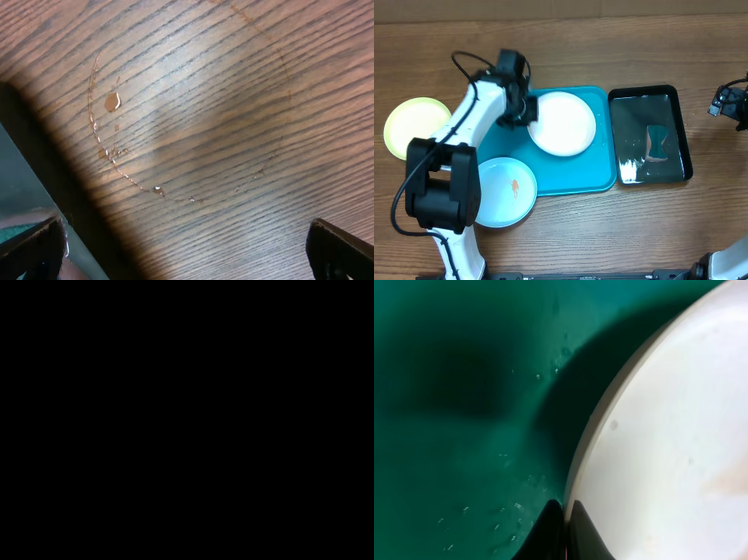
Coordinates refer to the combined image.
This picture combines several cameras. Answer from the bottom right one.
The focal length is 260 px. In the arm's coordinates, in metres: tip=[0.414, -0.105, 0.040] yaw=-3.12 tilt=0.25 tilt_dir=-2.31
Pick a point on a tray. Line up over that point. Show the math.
Tray: pixel (405, 421)
Going straight down, the gripper lands at: (548, 463)
Gap right in the picture: about -0.066 m
Gap up in the picture: about 0.026 m
Picture right, in the arm's axes = (cos(yaw), sin(yaw)) = (cos(-3.12), sin(-3.12)) = (-1.000, -0.022)
Picture up, in the arm's axes = (-sin(yaw), cos(yaw)) = (0.022, -1.000)
Move = gap right * picture right + gap up * picture up = -0.066 * (-1.000, -0.022) + 0.026 * (0.022, -1.000) = (0.067, -0.025) m
Goal = tip + move = (0.414, -0.105) + (0.067, -0.025) = (0.481, -0.130) m
Length of the move = sqrt(0.067^2 + (-0.025)^2) = 0.072 m
Lined up already (within 0.02 m)? 0.072 >= 0.02, so no
